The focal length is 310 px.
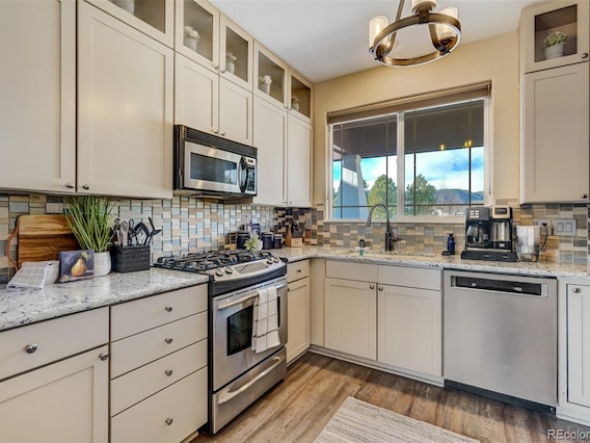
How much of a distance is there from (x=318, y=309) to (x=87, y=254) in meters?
1.87

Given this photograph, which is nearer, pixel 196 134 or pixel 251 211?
pixel 196 134

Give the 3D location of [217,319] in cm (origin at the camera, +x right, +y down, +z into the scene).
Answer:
(-43, 55, 170)

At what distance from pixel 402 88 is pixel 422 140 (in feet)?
1.69

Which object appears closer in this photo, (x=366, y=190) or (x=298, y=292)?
(x=298, y=292)

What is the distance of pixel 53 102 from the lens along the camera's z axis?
4.34ft

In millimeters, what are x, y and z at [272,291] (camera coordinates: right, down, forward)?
(-155, 473, 2069)

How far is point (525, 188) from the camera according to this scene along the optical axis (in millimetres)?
2271

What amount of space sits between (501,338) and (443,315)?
1.16 ft

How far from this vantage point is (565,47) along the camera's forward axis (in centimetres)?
217

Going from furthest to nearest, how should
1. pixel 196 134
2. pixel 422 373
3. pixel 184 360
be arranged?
pixel 422 373 → pixel 196 134 → pixel 184 360

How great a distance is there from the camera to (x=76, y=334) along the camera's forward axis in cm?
111

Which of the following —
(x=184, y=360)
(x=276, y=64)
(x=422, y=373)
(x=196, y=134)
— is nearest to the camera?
(x=184, y=360)

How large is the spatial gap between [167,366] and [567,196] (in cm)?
267

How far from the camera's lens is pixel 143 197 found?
1736mm

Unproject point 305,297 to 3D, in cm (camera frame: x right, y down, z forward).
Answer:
(9, 67, 272)

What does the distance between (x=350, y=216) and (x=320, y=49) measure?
1.61 metres

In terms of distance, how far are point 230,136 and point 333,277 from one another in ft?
4.70

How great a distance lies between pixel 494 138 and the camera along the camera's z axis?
2.58 metres

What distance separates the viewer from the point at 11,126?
120 cm

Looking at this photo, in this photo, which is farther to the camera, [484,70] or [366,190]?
[366,190]

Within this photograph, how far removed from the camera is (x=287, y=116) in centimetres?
294

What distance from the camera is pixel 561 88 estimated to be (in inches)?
84.6
